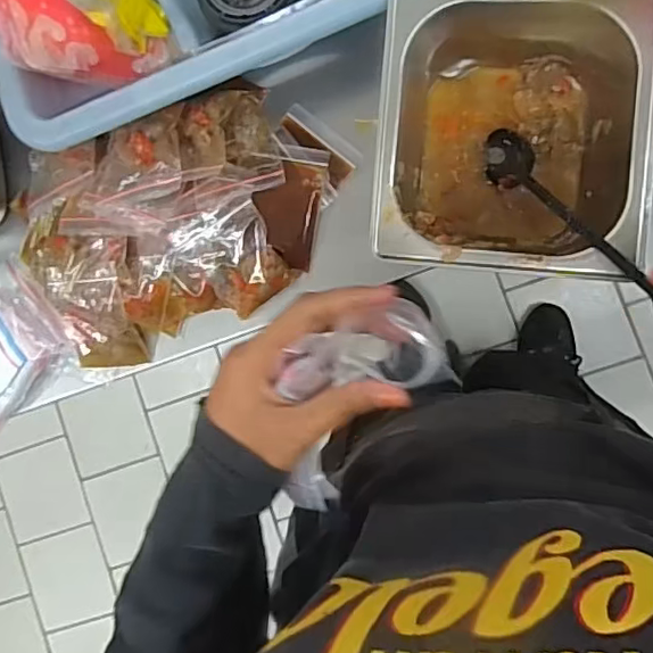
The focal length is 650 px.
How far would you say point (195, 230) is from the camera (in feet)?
1.58

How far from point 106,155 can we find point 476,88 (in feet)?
0.95

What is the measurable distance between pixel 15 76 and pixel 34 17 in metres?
0.04

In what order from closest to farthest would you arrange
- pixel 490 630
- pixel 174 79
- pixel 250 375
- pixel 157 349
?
pixel 490 630 < pixel 250 375 < pixel 174 79 < pixel 157 349

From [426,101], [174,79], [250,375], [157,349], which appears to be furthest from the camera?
[157,349]

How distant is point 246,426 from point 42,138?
0.895 ft

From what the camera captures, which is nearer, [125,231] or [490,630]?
[490,630]

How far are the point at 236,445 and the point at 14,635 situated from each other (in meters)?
1.58

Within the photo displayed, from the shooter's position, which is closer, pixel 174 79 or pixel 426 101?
pixel 174 79

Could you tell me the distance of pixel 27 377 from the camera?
546mm

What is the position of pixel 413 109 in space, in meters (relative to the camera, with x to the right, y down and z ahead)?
(0.067, -0.169, 0.479)

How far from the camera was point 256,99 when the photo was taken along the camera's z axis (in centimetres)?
49.5

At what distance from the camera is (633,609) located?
23.4cm

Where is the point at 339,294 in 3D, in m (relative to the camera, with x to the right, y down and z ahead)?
(0.006, -0.019, 0.332)

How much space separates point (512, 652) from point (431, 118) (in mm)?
364

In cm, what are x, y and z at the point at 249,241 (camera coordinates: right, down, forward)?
(-5.9, -6.8, 48.8)

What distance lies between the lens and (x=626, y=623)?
9.06 inches

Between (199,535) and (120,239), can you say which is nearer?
(199,535)

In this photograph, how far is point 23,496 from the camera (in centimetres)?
154.5

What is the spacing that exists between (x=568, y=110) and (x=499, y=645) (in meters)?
0.36

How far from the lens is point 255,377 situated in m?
0.33

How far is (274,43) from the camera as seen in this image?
428 millimetres

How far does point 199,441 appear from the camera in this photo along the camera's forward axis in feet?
1.13
